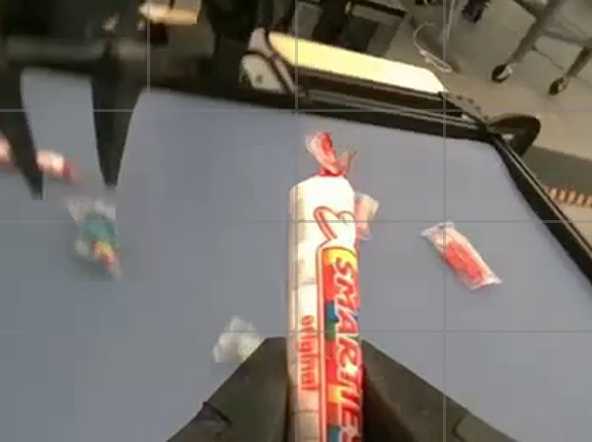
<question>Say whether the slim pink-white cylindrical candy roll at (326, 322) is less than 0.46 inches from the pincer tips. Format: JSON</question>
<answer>{"value": false}</answer>
